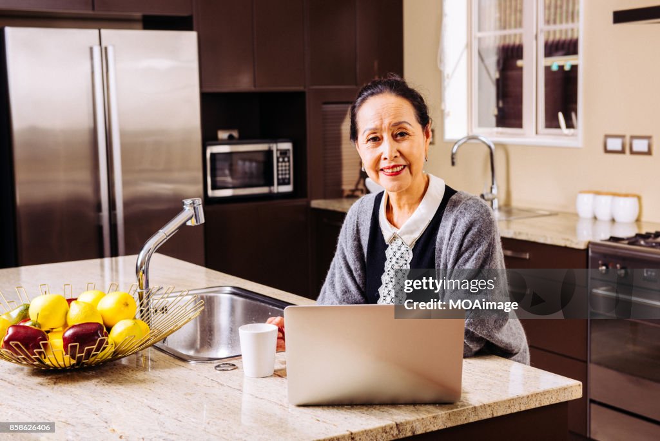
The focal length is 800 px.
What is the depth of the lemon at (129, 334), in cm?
168.3
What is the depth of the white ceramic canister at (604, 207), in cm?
377.3
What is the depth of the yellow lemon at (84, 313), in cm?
172.2
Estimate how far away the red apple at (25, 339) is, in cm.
163.0
